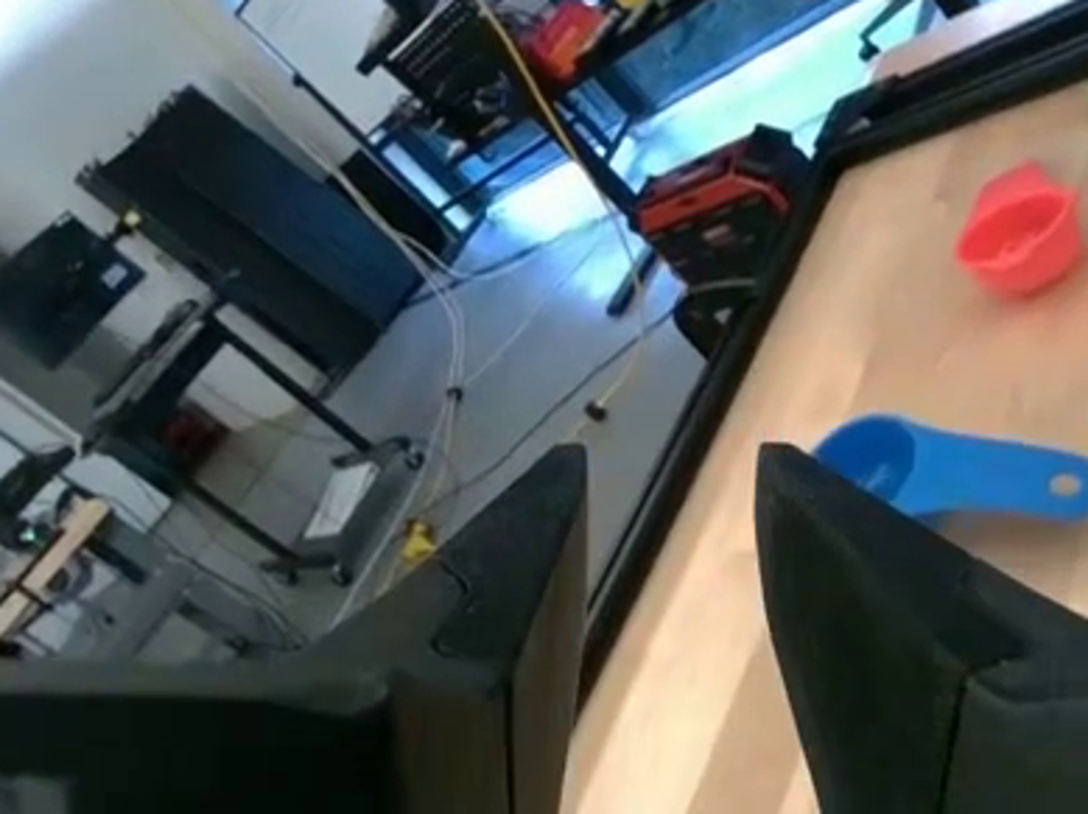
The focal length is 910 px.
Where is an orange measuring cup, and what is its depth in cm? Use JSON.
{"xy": [1019, 244], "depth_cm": 46.8}
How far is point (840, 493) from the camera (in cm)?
9.0
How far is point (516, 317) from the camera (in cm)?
374.3
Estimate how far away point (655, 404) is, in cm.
244.6
